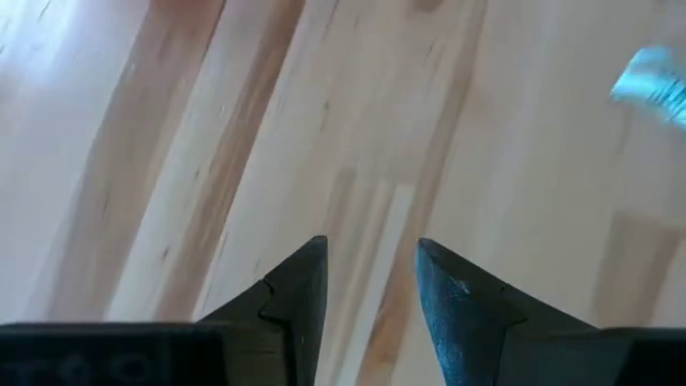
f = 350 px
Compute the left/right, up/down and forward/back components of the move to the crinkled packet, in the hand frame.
Right: 14.2 cm, up: 4.9 cm, forward: 8.4 cm
